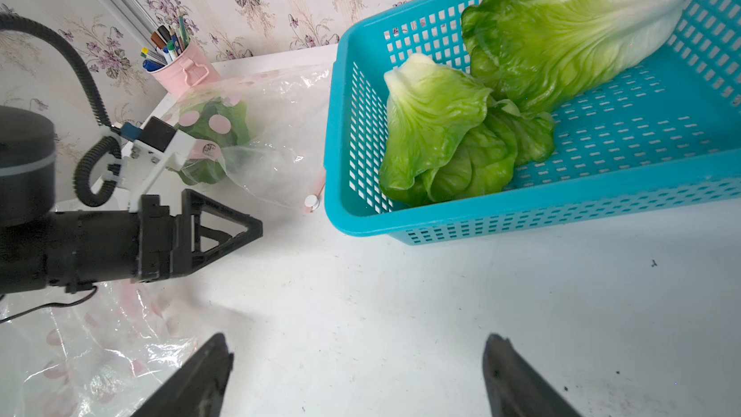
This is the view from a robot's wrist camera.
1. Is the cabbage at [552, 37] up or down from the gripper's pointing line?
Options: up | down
up
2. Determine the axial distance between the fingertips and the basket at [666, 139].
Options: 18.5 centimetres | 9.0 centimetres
18.5 centimetres
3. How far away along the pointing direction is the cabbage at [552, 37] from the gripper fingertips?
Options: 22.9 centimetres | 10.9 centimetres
22.9 centimetres
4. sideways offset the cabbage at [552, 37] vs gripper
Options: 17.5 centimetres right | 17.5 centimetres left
17.5 centimetres right
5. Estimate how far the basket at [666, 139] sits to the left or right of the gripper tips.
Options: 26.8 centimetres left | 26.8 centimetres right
26.8 centimetres right
